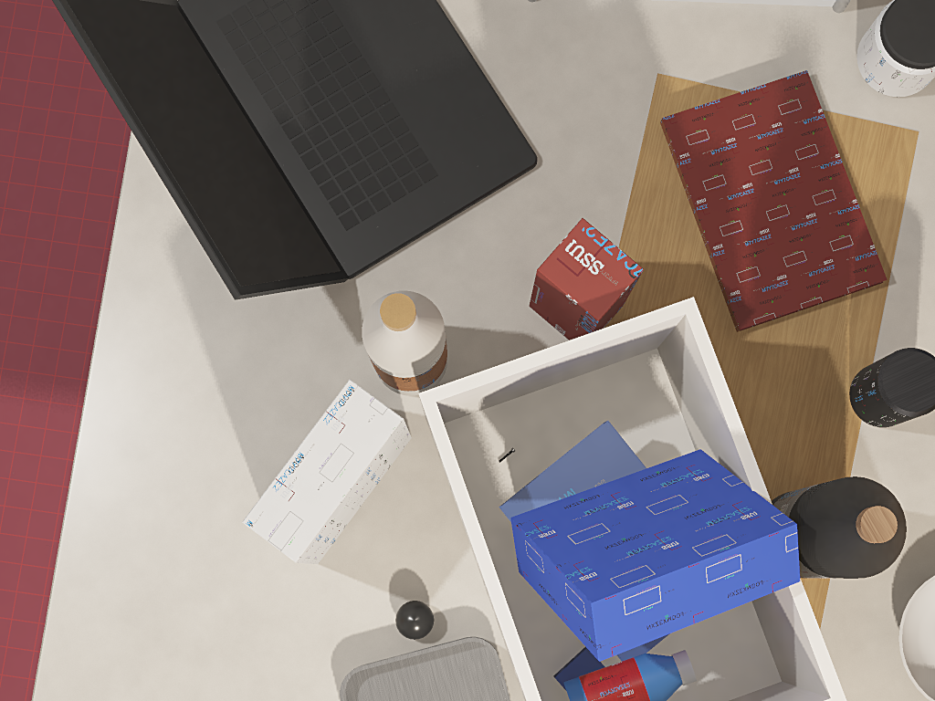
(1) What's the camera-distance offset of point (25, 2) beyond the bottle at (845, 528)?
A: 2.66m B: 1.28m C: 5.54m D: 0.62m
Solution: B
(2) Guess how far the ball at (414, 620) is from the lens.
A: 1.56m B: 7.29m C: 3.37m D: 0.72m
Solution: A
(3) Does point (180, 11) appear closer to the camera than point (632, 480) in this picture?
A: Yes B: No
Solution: B
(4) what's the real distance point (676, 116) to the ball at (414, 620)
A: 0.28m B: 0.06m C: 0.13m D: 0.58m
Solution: D
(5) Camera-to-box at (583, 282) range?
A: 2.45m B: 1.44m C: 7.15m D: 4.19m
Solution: B
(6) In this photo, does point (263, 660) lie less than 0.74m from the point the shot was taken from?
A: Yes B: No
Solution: B
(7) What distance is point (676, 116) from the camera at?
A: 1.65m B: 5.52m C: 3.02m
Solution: A
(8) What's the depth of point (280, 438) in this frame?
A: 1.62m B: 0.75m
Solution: A
